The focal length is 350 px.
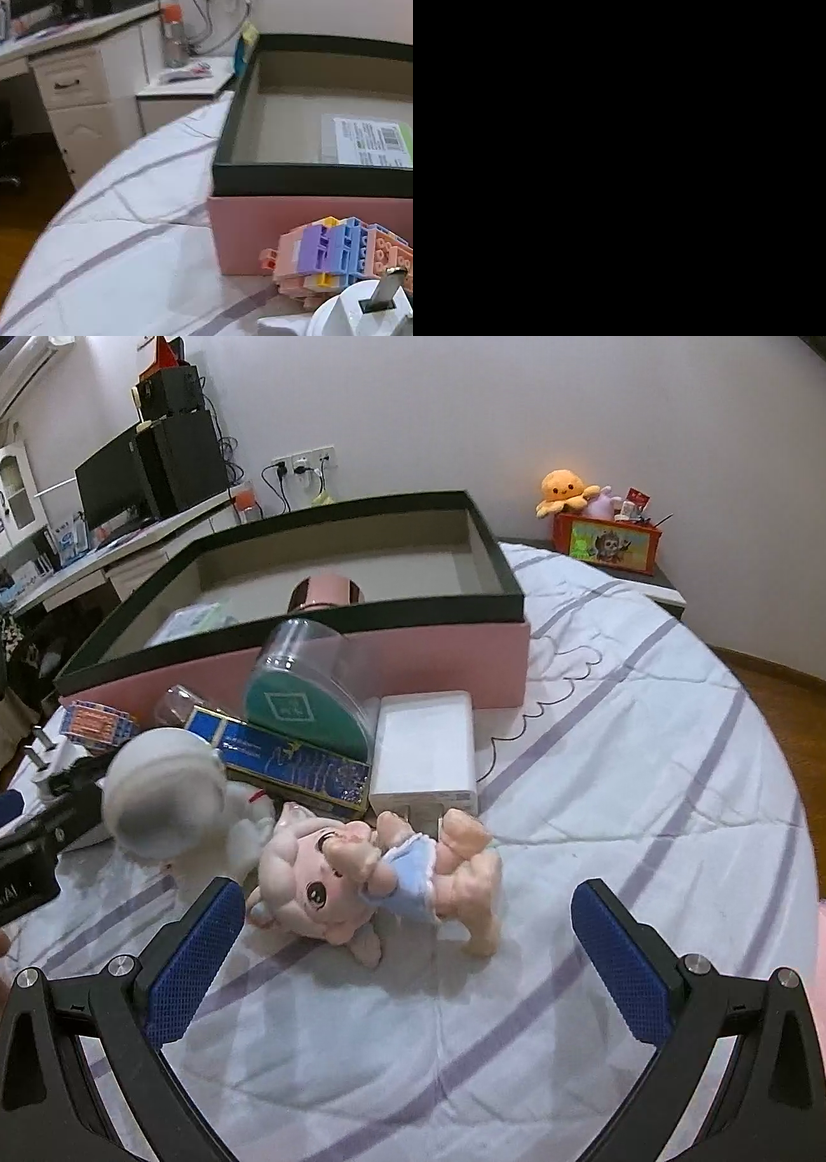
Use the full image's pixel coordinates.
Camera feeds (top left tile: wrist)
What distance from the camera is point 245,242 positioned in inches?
5.75

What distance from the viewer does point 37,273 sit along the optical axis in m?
0.178

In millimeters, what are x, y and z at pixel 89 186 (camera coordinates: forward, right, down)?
(243, -83, 9)

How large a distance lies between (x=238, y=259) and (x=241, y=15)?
52.74 inches

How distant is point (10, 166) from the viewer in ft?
5.692

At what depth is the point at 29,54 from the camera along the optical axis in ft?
3.532

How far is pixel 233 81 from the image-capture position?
1272mm

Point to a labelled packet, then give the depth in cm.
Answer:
(371,141), 17.6 cm

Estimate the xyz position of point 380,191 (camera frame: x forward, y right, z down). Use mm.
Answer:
(122, 65, 7)

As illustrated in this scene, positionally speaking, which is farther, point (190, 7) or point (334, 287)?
point (190, 7)

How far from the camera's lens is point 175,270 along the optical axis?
6.43 inches

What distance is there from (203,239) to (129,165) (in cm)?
10.1

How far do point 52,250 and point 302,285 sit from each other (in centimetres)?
15.0

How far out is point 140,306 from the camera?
14.8cm

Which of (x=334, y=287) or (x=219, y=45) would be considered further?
(x=219, y=45)

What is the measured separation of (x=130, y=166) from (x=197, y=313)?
13.7 cm

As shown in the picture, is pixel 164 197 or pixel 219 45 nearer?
pixel 164 197

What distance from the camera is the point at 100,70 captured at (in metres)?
1.044
